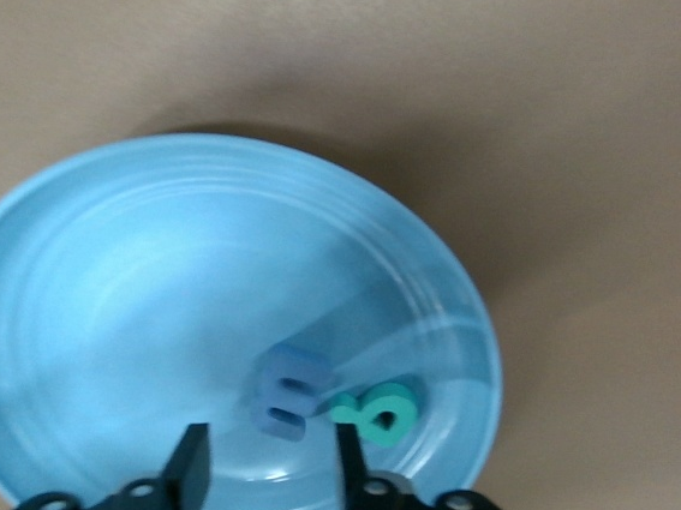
In the gripper's camera frame: up or down to point at the blue plate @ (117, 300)? up
How far in front of the tool tip does the blue plate sit along the gripper's axis, ignoring sideways offset? about 0.7 centimeters
Sideways move to line up with the blue plate, please. 5.5 centimeters left
